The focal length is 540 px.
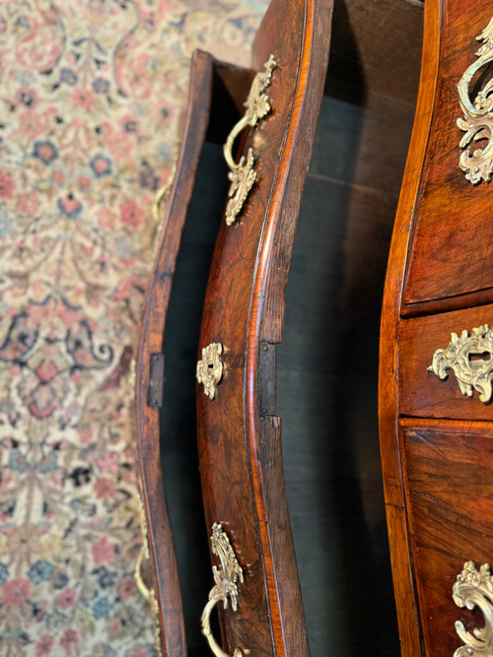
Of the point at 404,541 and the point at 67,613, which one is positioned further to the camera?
the point at 67,613

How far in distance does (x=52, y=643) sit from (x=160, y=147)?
1.20m

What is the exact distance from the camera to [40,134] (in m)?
1.30

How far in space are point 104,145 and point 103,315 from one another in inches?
16.8

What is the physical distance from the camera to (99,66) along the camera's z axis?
4.46ft

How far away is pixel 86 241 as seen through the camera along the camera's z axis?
1310mm

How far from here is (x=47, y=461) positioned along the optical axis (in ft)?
4.08

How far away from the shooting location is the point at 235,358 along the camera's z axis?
2.27 ft

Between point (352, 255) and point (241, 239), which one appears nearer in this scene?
point (241, 239)

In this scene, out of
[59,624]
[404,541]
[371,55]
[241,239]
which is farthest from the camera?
[59,624]

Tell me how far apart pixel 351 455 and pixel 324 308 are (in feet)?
0.93

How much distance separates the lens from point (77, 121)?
133cm

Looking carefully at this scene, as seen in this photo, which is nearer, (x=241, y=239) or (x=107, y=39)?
(x=241, y=239)

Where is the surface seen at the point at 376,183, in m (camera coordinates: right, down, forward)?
(0.27, -0.30, 1.13)

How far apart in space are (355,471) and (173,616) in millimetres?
401

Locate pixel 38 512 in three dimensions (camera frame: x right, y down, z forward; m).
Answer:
(-0.47, 0.42, 1.23)

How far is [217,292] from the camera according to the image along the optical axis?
82 cm

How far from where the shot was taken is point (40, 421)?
1244 millimetres

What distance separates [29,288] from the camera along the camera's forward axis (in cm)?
126

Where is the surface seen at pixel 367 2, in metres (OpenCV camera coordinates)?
(0.20, -0.54, 0.90)

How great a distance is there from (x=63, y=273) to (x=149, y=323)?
457 millimetres

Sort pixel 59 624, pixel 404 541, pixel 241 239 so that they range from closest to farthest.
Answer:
pixel 404 541 → pixel 241 239 → pixel 59 624

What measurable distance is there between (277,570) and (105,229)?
0.96m
